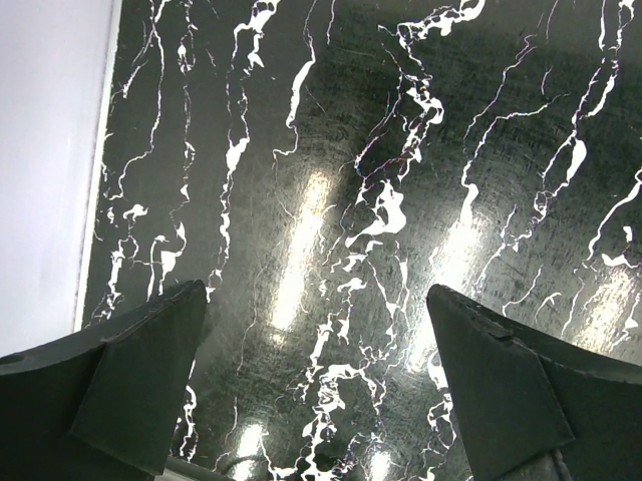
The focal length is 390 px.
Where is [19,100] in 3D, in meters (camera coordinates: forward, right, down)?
(0.270, -0.211, -0.100)

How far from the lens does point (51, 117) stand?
296 mm

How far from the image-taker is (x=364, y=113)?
27.9cm

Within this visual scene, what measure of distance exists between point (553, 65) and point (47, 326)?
46.7 centimetres

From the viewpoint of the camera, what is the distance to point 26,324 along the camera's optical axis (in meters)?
0.342

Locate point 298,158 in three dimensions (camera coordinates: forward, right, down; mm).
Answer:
(294, -18, -64)

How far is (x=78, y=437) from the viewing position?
73mm

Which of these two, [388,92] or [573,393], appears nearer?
[573,393]

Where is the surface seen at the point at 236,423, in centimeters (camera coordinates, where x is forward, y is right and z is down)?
(35.7, -7.9, 16.5)

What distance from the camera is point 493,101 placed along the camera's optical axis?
10.38 inches

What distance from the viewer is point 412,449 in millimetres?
333

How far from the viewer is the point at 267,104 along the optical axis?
289mm

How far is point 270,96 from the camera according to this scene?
0.287 meters

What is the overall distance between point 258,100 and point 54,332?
0.294 m

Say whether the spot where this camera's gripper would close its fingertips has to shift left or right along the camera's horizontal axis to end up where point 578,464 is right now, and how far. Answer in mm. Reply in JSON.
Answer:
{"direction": "right", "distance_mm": 46}

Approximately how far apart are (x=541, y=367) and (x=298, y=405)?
0.977 feet

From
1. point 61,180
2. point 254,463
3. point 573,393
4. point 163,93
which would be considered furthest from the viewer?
point 254,463

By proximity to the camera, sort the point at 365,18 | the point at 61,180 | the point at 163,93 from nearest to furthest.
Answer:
the point at 365,18 → the point at 163,93 → the point at 61,180

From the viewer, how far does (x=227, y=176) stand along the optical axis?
306 mm

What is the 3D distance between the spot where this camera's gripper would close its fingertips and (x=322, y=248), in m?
0.158

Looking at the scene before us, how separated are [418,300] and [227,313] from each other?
0.159 metres

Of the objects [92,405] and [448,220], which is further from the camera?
[448,220]

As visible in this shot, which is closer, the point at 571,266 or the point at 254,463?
the point at 571,266

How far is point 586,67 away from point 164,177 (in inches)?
12.28

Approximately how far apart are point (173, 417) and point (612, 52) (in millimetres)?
316

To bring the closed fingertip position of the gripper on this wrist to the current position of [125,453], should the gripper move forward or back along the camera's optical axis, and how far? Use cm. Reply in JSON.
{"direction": "back", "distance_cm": 5.9}

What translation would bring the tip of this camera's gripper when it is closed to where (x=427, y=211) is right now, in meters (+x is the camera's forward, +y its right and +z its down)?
(0.138, 0.079, -0.043)
